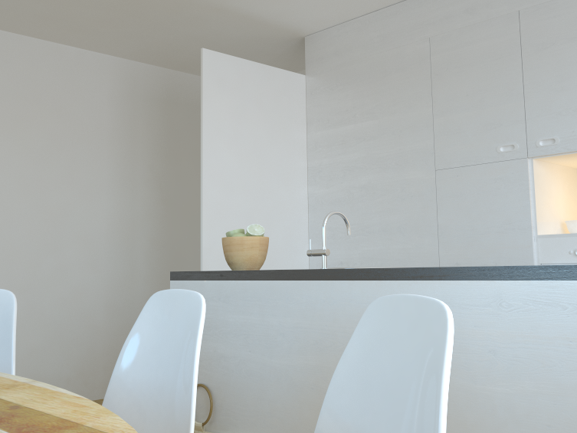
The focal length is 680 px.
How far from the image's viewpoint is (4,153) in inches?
189

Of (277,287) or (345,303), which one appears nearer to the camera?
(345,303)

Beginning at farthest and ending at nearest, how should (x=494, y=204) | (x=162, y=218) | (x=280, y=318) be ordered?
(x=162, y=218)
(x=494, y=204)
(x=280, y=318)

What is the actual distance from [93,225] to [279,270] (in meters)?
3.08

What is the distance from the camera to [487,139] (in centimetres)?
395

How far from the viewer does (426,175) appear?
4242mm

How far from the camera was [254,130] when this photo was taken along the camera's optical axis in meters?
4.65

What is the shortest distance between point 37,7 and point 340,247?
2.60 m

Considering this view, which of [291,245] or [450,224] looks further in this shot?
[291,245]

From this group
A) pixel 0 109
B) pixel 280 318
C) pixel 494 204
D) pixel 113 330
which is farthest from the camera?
pixel 113 330

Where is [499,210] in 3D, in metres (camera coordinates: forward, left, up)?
(3.88, -1.20, 0.04)

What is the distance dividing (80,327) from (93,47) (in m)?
2.16

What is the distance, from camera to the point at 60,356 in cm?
500

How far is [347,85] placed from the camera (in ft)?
15.6

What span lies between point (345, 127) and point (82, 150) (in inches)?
80.8

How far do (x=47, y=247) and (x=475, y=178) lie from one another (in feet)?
10.0

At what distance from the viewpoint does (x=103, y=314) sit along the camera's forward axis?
5.26m

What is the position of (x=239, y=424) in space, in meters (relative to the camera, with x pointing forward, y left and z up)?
(2.67, 0.19, -0.81)

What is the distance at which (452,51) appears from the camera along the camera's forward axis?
163 inches

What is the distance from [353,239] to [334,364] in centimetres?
236

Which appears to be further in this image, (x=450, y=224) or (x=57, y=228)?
(x=57, y=228)

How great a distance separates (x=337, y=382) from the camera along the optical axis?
1303 millimetres

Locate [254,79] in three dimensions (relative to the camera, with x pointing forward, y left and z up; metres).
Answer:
(4.68, 0.23, 0.96)
